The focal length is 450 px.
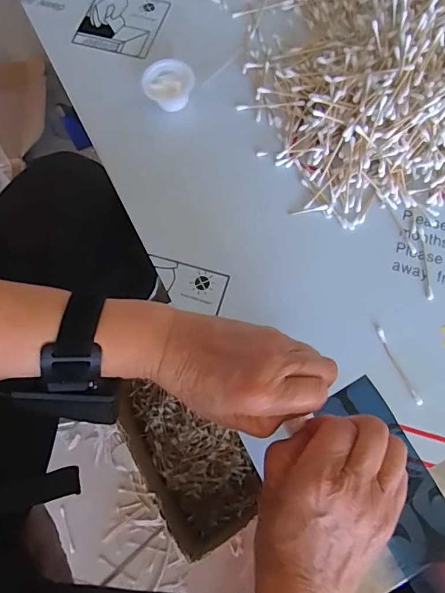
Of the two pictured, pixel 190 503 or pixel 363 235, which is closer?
pixel 363 235

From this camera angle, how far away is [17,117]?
1.03 m

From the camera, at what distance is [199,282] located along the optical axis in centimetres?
43.4

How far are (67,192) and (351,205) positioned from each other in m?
0.28

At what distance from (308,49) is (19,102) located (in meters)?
0.80

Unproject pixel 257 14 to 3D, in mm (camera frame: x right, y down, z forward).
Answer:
(41, -328, 512)

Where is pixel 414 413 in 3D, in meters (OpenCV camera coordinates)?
(0.166, 0.101, 0.390)

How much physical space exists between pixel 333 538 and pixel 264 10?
0.53 meters

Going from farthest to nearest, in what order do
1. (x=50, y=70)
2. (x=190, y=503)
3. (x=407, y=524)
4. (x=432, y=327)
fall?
(x=50, y=70), (x=190, y=503), (x=432, y=327), (x=407, y=524)

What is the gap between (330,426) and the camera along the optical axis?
0.29 meters

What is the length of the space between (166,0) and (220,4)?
0.215ft

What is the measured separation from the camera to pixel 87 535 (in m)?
0.79

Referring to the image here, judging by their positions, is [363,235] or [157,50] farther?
[157,50]

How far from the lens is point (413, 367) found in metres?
0.40

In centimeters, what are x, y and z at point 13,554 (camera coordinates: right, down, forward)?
(-16.5, 20.4, 37.5)

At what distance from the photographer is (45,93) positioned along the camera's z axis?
3.347 ft

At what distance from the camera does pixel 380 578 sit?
1.182 feet

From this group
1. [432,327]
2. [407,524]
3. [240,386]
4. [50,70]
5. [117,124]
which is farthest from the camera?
[50,70]

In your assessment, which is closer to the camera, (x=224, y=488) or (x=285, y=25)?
(x=285, y=25)

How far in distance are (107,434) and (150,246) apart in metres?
0.50

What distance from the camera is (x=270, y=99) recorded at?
47.4 centimetres

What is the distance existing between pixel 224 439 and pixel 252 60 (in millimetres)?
567

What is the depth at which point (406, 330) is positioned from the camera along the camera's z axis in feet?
1.34
